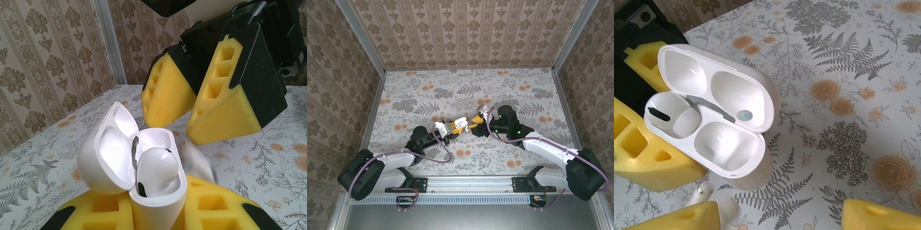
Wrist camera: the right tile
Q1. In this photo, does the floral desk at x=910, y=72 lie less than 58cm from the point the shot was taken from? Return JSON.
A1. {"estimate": true}

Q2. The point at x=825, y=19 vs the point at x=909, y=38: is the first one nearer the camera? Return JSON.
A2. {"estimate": false}

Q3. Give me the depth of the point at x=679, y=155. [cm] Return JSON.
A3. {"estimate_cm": 11.3}

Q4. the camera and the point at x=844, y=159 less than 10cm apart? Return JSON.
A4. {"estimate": false}

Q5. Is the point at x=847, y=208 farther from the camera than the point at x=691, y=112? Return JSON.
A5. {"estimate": false}

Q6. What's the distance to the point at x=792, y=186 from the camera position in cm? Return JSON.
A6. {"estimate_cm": 28.8}

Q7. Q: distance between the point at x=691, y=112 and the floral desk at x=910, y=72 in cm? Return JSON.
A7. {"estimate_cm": 33.7}

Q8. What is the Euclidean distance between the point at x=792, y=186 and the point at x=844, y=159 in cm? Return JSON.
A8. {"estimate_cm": 6.4}

